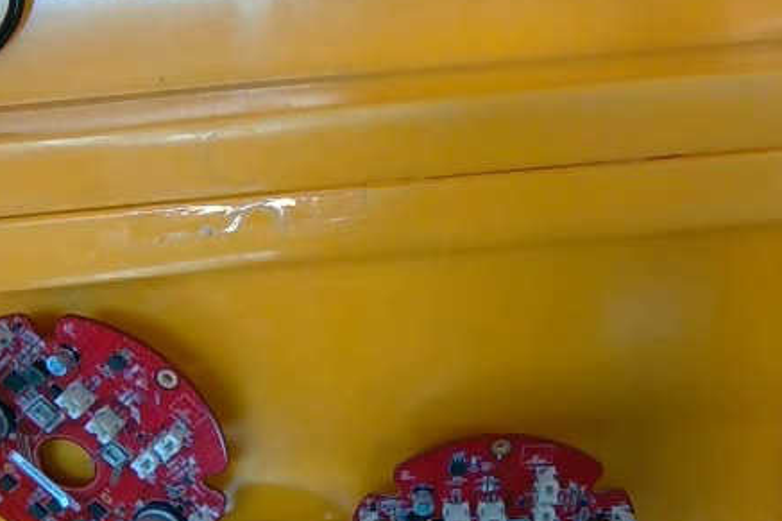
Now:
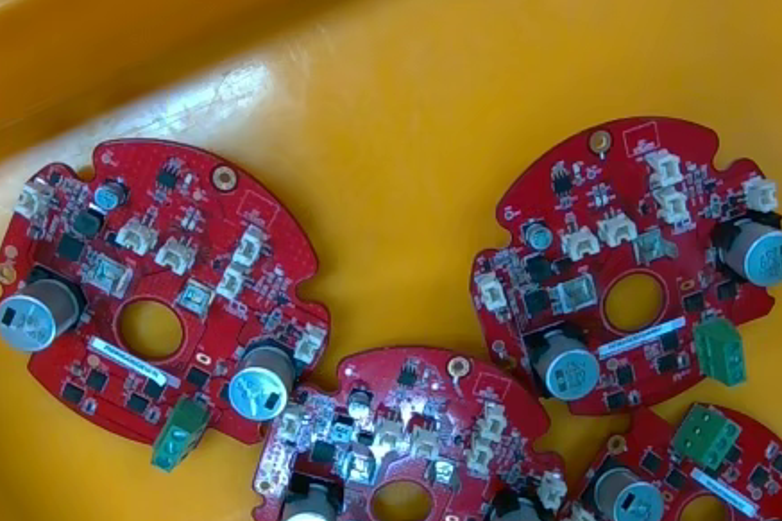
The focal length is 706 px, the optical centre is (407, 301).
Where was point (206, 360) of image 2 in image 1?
[108, 500]
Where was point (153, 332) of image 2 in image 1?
[69, 461]
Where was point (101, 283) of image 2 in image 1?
[34, 416]
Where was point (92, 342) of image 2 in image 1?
[12, 455]
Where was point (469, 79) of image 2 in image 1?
[413, 348]
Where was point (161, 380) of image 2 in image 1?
[64, 502]
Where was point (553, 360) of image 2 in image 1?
out of view
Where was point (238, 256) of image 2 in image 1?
[159, 447]
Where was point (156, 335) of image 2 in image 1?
[71, 464]
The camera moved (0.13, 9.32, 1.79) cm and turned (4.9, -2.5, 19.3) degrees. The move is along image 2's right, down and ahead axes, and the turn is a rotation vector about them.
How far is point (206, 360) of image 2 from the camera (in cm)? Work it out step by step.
In image 1: (108, 500)
Lens distortion: small
Without the rotation = (108, 500) rotated by (-4.9, 2.5, -19.3) degrees = (227, 648)
Disparity in y = 648 - 360 = 288 px
Pixels from centre = 648 - 301 = 347 px
Depth = (focal length * move down - pixels from centre * move ahead) / disparity = (706 * 9.32 - 347 * 1.79) / 288 = (6579.92 - 621.13) / 288 = 5958.79 / 288 = 20.7 cm
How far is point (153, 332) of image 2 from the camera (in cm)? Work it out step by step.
In image 1: (69, 461)
Lens distortion: small
Without the rotation = (69, 461) rotated by (-4.9, 2.5, -19.3) degrees = (178, 621)
Disparity in y = 621 - 332 = 289 px
Pixels from centre = 621 - 301 = 320 px
Depth = (focal length * move down - pixels from centre * move ahead) / disparity = (706 * 9.32 - 320 * 1.79) / 289 = (6579.92 - 572.8) / 289 = 6007.12 / 289 = 20.8 cm
